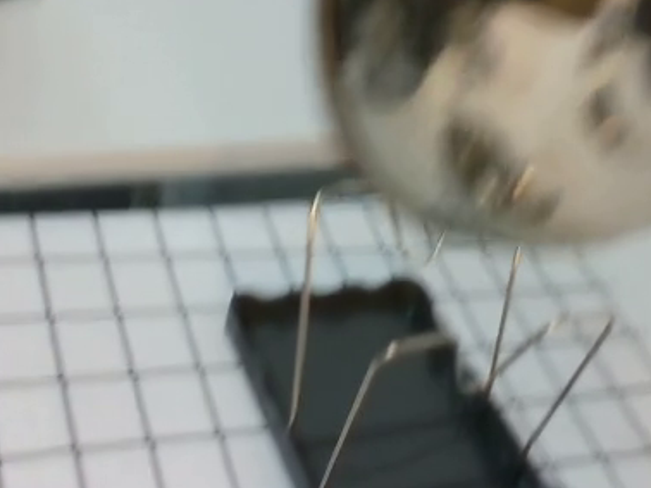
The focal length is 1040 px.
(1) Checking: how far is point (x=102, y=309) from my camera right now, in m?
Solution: Somewhere near 0.645 m.
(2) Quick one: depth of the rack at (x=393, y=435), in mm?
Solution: Somewhere near 638 mm.
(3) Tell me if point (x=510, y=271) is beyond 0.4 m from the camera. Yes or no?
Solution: Yes
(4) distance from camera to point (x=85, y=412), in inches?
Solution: Looks like 23.0 in.
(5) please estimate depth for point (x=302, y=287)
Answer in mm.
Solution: 708 mm from the camera.
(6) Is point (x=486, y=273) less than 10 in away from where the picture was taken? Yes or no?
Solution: No
